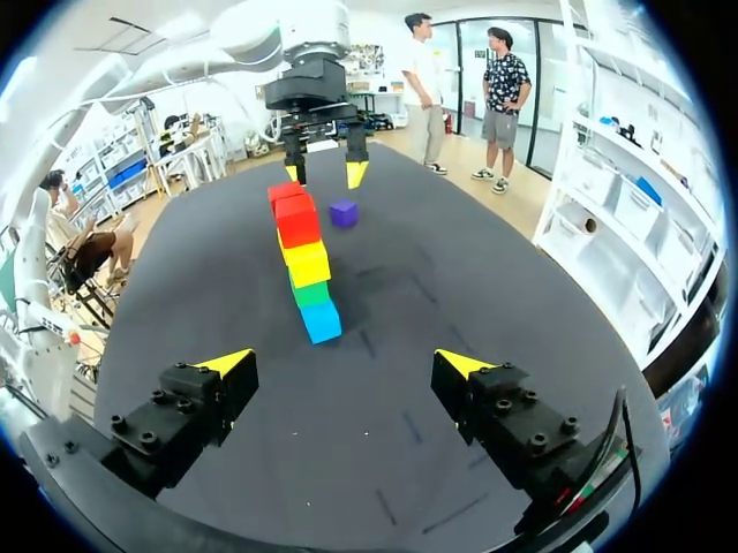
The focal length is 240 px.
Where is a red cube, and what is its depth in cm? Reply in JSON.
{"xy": [295, 213], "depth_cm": 17.1}
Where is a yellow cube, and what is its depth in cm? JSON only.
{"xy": [306, 262], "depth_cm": 18.2}
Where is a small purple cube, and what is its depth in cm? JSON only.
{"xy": [344, 212], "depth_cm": 34.2}
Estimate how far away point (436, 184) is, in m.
0.444
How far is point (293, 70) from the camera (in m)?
0.215
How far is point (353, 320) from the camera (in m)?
0.238
